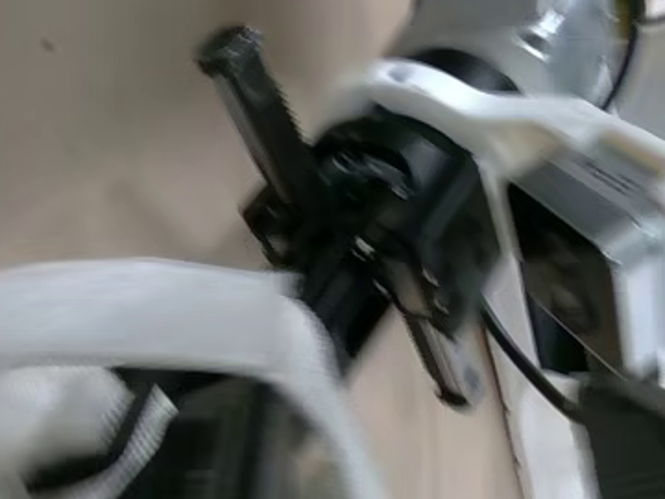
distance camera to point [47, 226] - 16.1 centimetres
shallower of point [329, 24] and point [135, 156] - point [135, 156]
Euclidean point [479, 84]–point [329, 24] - 11.7 centimetres
